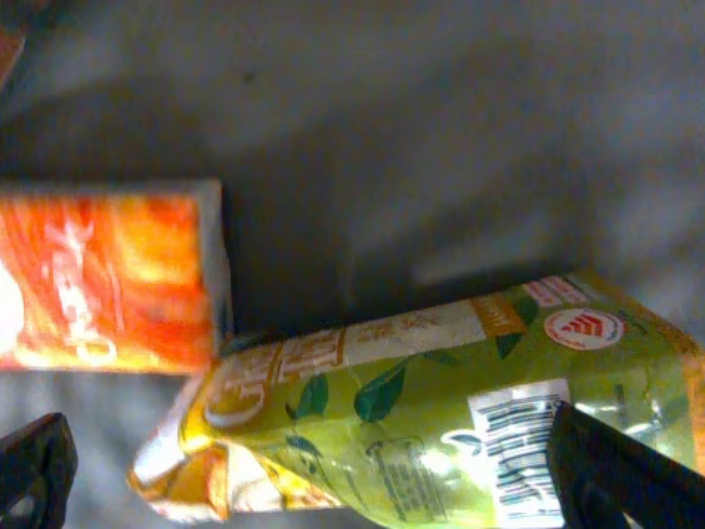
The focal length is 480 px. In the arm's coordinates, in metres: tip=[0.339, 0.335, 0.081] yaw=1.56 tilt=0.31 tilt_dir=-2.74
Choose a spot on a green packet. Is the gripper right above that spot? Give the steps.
Green packet: at (380, 415)
Going straight down, the gripper lands at: (320, 402)
Gap right in the picture: about 0.014 m
Gap up in the picture: about -0.001 m
Picture right, in the arm's axes = (cos(yaw), sin(yaw)) = (cos(1.56), sin(1.56)) = (0.011, 1.000)
Picture up, in the arm's axes = (-sin(yaw), cos(yaw)) = (-1.000, 0.011)
Move = gap right * picture right + gap up * picture up = 0.014 * (0.011, 1.000) + (-0.001) * (-1.000, 0.011) = (0.001, 0.014) m
New position = tip + move = (0.339, 0.335) + (0.001, 0.014) = (0.340, 0.349) m
Distance to move = sqrt(0.001^2 + 0.014^2) = 0.014 m
Lined up (within 0.02 m)? 0.014 < 0.02, so yes
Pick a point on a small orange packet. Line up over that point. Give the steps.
Small orange packet: at (87, 272)
Going straight down, the gripper lands at: (320, 402)
Gap right in the picture: about -0.064 m
Gap up in the picture: about 0.025 m
Picture right, in the arm's axes = (cos(yaw), sin(yaw)) = (cos(1.56), sin(1.56)) = (0.011, 1.000)
Picture up, in the arm's axes = (-sin(yaw), cos(yaw)) = (-1.000, 0.011)
Move = gap right * picture right + gap up * picture up = -0.064 * (0.011, 1.000) + 0.025 * (-1.000, 0.011) = (-0.026, -0.064) m
New position = tip + move = (0.339, 0.335) + (-0.026, -0.064) = (0.313, 0.271) m
Distance to move = sqrt((-0.026)^2 + (-0.064)^2) = 0.069 m
Already lined up (within 0.02 m)? 0.069 >= 0.02, so no
